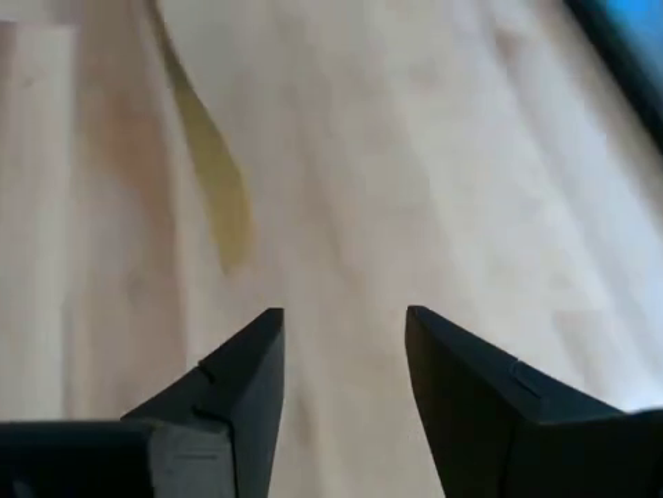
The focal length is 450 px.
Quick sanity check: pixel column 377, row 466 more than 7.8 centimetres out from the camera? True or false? True.
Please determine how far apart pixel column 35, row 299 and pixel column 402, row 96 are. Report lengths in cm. 21.7 centimetres.
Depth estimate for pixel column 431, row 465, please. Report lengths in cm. 17.7 centimetres.
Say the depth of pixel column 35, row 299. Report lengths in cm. 15.8 centimetres.
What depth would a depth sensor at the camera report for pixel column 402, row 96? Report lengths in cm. 26.9 centimetres.
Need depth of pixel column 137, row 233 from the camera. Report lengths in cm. 18.1 centimetres.
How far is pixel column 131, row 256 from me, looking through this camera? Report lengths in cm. 17.7 centimetres.
